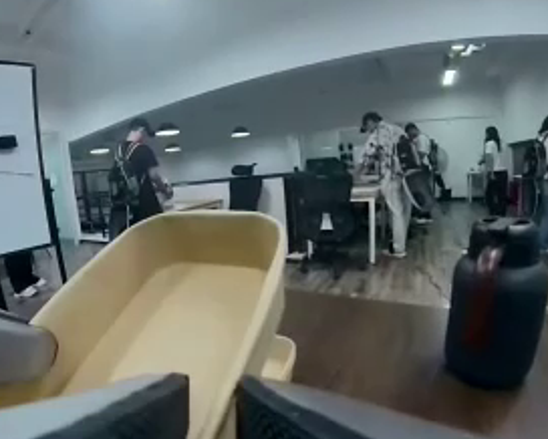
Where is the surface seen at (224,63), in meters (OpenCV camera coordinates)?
(-0.539, -1.871, 3.399)

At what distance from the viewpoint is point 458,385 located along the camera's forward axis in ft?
1.202

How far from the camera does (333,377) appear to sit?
0.415 metres

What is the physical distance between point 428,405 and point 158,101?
14.634 ft

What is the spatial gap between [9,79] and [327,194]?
2470 millimetres

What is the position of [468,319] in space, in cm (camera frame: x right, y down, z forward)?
(25.0, 12.2, 35.5)

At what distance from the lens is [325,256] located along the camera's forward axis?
3596mm

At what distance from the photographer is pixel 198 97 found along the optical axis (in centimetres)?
373.4

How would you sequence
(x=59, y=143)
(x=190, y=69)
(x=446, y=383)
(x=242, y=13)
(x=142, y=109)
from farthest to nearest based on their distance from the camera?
(x=59, y=143), (x=142, y=109), (x=190, y=69), (x=242, y=13), (x=446, y=383)

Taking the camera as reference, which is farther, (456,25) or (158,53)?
(158,53)

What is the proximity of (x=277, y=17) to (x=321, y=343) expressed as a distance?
3.479 metres

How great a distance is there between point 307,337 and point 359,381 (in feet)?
0.483

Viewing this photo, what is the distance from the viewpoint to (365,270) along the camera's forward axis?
3035 millimetres

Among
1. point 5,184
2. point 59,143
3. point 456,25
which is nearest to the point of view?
point 5,184

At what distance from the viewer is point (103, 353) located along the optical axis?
141 millimetres

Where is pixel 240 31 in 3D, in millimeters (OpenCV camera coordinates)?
(-319, -2175, 3213)

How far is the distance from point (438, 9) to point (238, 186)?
267.1cm

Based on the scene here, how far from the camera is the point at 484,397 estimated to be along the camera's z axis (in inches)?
13.12

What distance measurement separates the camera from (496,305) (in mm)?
310

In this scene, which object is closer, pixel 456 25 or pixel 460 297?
pixel 460 297

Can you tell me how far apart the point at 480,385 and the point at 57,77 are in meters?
6.598

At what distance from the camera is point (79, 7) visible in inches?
122.78

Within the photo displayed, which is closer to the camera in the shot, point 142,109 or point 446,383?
point 446,383
